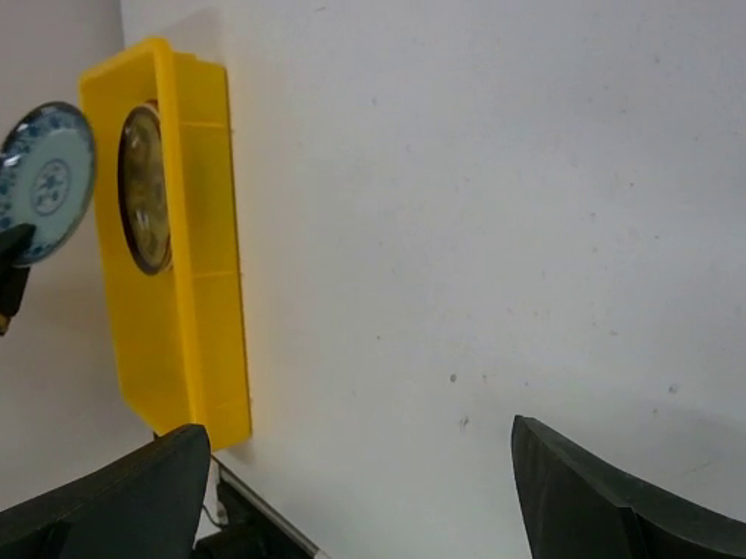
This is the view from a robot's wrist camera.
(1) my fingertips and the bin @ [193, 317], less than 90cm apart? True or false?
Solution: True.
